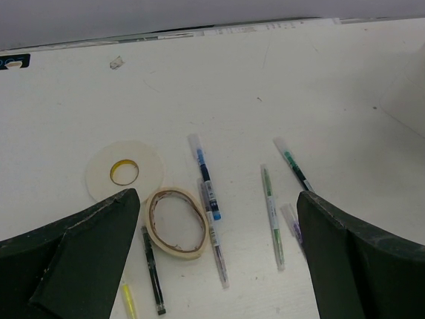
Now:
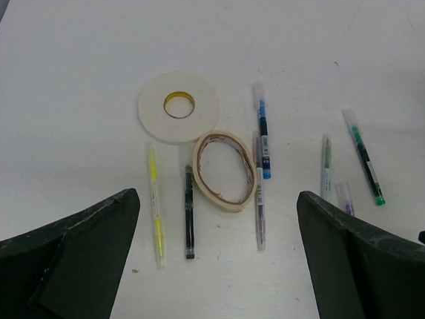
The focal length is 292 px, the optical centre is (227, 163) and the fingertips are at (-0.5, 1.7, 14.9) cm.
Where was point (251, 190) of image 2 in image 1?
[205, 234]
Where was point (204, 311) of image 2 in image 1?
out of view
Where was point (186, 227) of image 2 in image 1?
[153, 285]
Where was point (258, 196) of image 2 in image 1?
[213, 238]
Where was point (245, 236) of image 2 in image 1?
[209, 278]
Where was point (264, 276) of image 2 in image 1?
[234, 311]
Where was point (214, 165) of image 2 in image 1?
[167, 219]
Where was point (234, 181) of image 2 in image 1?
[187, 230]
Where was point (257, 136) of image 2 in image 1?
[201, 182]
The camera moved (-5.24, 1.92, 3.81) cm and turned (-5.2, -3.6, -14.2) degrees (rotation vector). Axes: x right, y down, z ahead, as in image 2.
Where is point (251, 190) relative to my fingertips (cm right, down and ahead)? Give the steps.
In image 1: (205, 234)
Lens distortion: small
Without the rotation = (205, 234) rotated by (5.2, 3.6, 14.2) degrees = (210, 201)
Shift in x = 210 - 251 = -41 px
Pixels from centre = 210 - 227 = -17 px
Depth = (focal length × move right - pixels from centre × move ahead) / shift = (292 × (-5.24) - (-17) × 3.81) / (-41) = (-1530.08 - (-64.77)) / (-41) = -1465.31 / (-41) = 35.7 cm
Right of the camera = (x - centre x) × depth / focal length = (251 - 227) × 35.7 / 292 = 2.9 cm
Down from the camera = (y - centre y) × depth / focal length = (190 - 163) × 35.7 / 292 = 3.3 cm
From the fingertips = (right, down, depth) - fingertips = (2.9, 3.3, 35.7) - (-0.5, 1.7, 14.9) = (3.4, 1.6, 20.8) cm
Between the fingers? no
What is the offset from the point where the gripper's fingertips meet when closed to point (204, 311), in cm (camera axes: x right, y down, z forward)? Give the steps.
In image 1: out of view, so can't triangulate
Estimated depth ≈ 31.5 cm
Right of the camera = (x - centre x) × depth / focal length = (204 - 227) × 31.5 / 292 = -2.5 cm
Down from the camera = (y - centre y) × depth / focal length = (311 - 163) × 31.5 / 292 = 16.0 cm
From the fingertips = (right, down, depth) - fingertips = (-2.5, 16.0, 31.5) - (-0.5, 1.7, 14.9) = (-2.0, 14.3, 16.6) cm
Between the fingers? no
